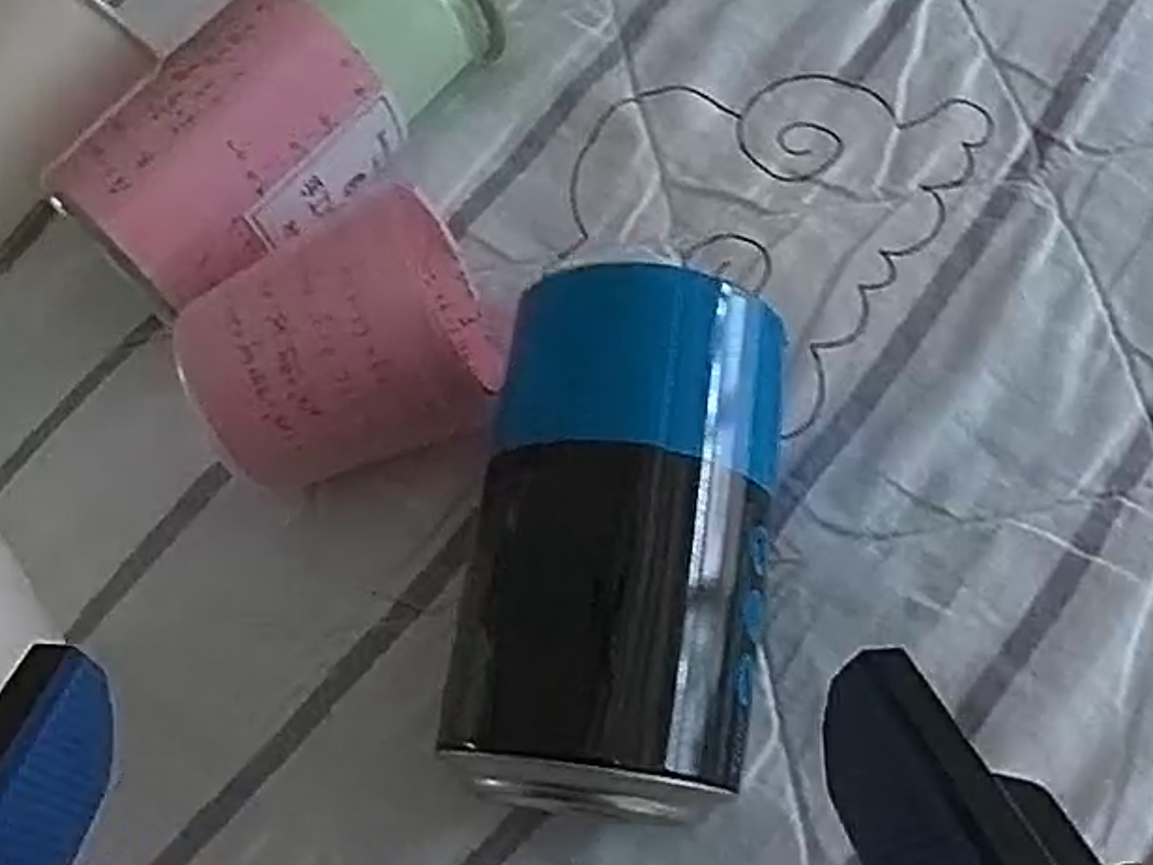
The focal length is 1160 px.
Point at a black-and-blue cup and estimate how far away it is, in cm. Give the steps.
Location: (626, 549)
Opposite edges: (582, 806), (665, 262)
Size in pixels = √((665 - 582)² + (806 - 262)²) = 550 px
Physical size ≈ 11.3 cm
Distance from the camera = focal length × physical size / size in pixels = 1160 × 11.3 / 550 = 23.8 cm
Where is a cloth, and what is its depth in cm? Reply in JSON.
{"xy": [1047, 399], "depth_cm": 26.4}
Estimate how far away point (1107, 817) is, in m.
0.214
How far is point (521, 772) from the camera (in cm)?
21.3
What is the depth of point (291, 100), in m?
0.305
